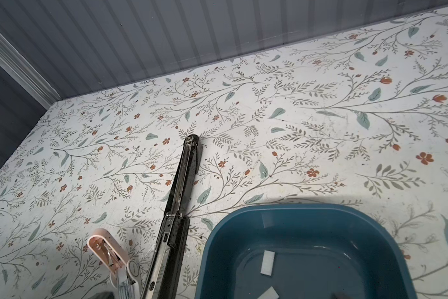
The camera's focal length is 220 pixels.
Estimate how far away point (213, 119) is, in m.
0.429
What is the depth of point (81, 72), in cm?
67.7
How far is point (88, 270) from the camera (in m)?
0.325
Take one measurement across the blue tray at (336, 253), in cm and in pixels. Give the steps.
True size ≈ 16.4 cm
Edge pixels: (196, 291), (414, 291)
Size in the image = 414 − 196 = 218 px
